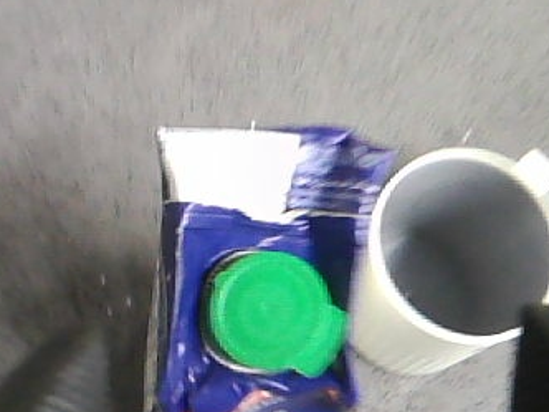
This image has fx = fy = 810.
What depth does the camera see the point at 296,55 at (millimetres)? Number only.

474

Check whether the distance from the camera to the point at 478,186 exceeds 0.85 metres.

no

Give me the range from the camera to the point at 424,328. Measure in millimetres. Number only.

324

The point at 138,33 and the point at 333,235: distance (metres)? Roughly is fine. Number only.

0.28

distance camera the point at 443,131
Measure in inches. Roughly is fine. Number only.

18

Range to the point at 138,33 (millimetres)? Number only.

473

